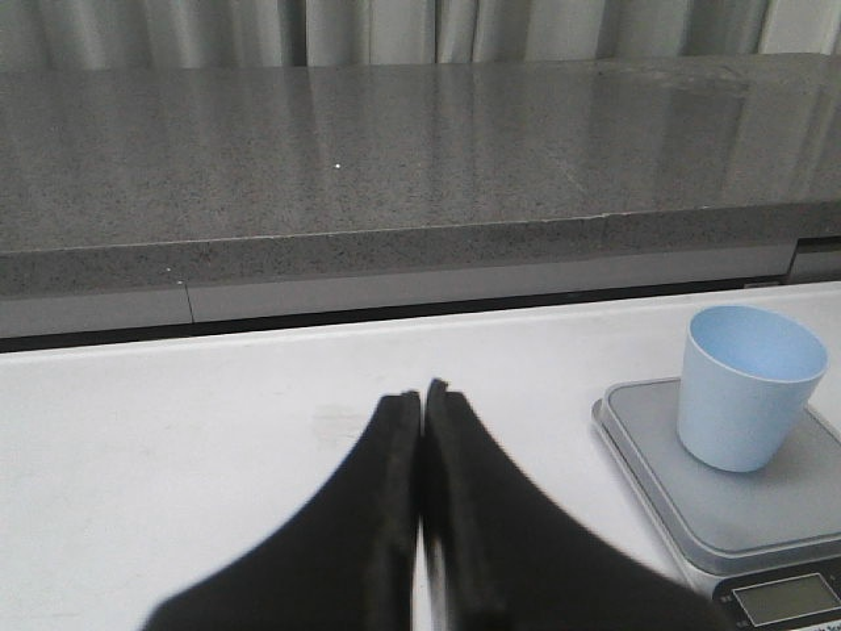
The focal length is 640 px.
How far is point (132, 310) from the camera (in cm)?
56.0
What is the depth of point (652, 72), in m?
1.046
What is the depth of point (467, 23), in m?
1.072
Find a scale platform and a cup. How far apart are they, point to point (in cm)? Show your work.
Scale platform: pixel (728, 525), depth ≈ 37.2 cm
Cup: pixel (766, 387), depth ≈ 35.7 cm
Offset in the image plane ≈ 8.2 cm
Depth offset = 37.2 − 35.7 = 1.5 cm
Distance = √(offset in the image plane² + depth offset²) = √(8.2² + 1.5²) = 8.3 cm
